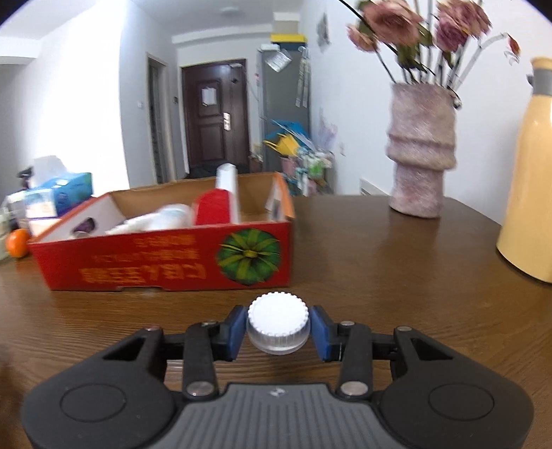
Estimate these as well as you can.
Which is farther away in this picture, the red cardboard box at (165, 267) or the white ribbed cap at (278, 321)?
the red cardboard box
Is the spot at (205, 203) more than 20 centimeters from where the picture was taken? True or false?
true
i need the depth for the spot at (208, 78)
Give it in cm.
402.9 centimeters
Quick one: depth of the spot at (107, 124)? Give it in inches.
86.1 inches
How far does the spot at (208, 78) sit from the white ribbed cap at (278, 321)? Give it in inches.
191.6 inches
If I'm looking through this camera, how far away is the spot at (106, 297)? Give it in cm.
24.3 centimeters
